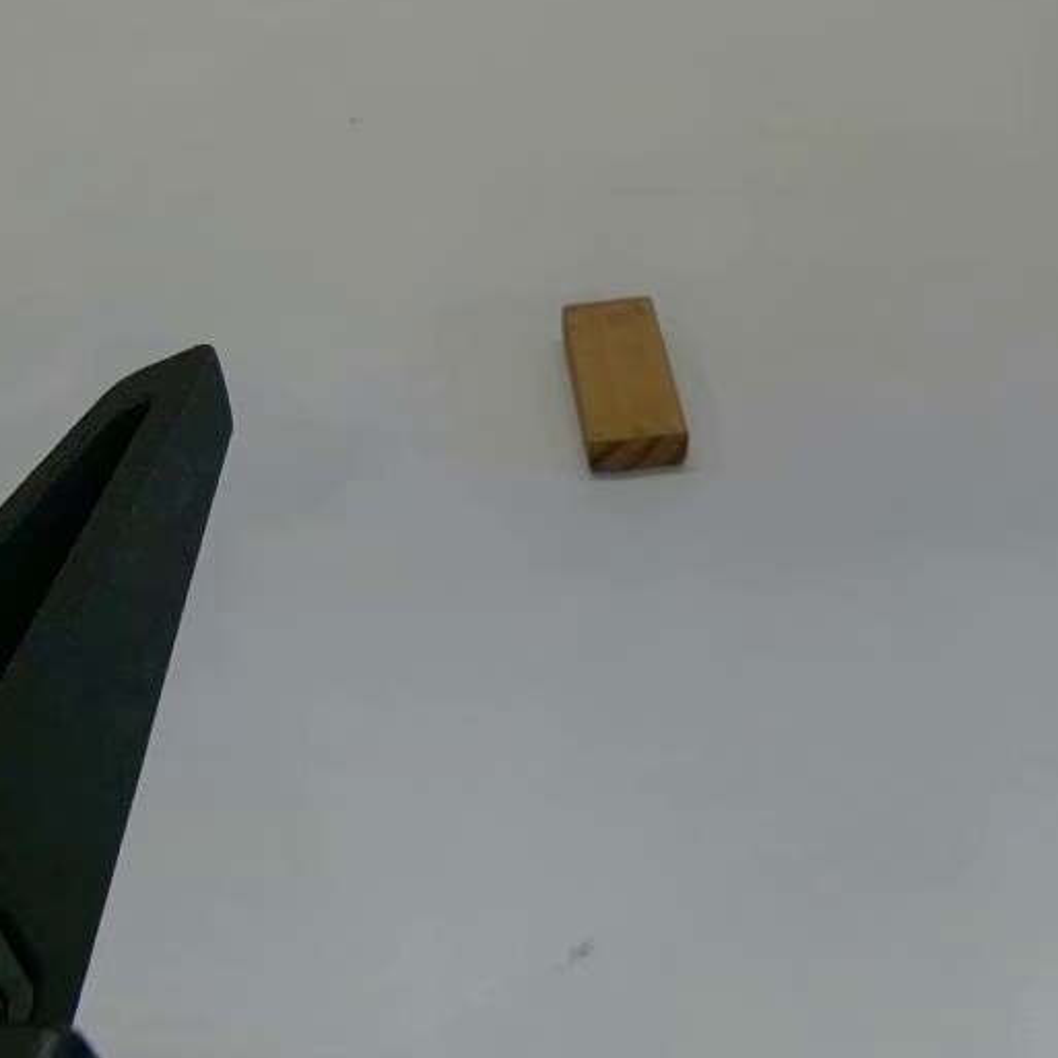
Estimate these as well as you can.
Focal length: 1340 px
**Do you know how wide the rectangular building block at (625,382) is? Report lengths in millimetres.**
Approx. 30mm

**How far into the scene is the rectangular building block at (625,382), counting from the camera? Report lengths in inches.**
Approx. 15.7in

